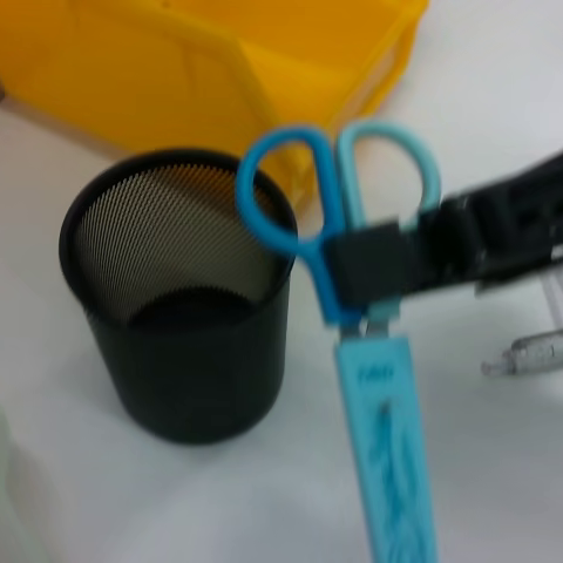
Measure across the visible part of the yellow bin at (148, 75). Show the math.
Physical size ~ 22.3 cm
Edges: (0, 77), (398, 77)
Apparent size = 398 - 0 = 398 px
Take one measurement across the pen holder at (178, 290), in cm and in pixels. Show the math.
Physical size ~ 12.3 cm
Edges: (130, 160), (250, 426)
Apparent size = sqrt((250 - 130)**2 + (426 - 160)**2) = 292 px
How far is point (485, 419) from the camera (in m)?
0.310
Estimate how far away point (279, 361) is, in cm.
29.2
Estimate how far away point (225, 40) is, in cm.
28.1
